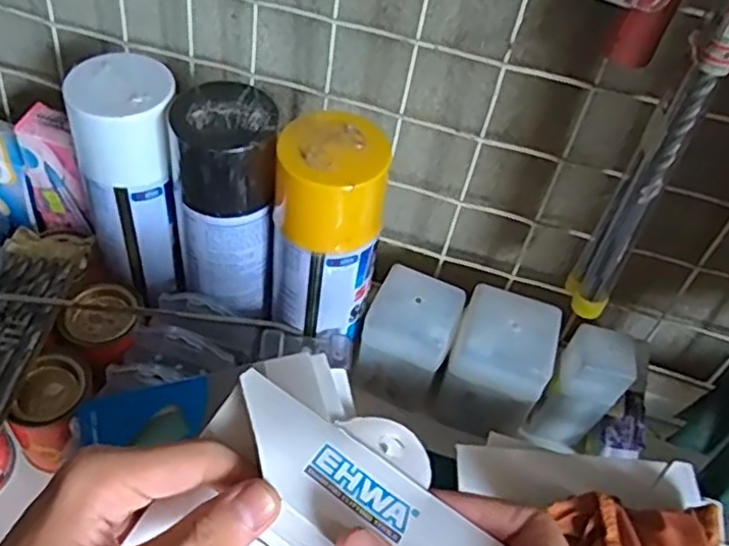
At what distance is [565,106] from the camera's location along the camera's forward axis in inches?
17.64

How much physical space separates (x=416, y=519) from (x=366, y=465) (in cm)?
2.7

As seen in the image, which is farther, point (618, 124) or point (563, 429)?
point (563, 429)

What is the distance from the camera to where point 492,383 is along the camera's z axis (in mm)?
468

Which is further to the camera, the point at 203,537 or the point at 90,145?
the point at 90,145

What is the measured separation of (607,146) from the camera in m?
0.451

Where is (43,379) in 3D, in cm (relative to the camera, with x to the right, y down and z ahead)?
(-20.6, 6.9, 44.8)

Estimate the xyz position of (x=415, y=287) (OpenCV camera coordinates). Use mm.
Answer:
(33, 10, 474)

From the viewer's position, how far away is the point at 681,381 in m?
0.528

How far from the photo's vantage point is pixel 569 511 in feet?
1.147

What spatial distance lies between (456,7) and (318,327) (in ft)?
0.702

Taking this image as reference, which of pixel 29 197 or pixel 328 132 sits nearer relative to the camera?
pixel 328 132

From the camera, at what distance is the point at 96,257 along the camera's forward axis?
0.495m

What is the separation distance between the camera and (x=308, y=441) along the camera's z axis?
27.1cm

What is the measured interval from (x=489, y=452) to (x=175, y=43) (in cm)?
34.0

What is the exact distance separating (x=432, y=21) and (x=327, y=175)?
5.01 inches

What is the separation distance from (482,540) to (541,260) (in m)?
0.287

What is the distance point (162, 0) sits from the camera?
0.468 m

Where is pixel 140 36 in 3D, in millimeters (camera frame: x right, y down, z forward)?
(-153, -162, 481)

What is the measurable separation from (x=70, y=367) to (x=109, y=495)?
0.225m

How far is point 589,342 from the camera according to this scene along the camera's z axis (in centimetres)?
46.3

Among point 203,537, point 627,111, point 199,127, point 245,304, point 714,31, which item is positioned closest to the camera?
point 203,537

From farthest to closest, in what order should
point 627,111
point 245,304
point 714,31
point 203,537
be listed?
point 245,304, point 627,111, point 714,31, point 203,537
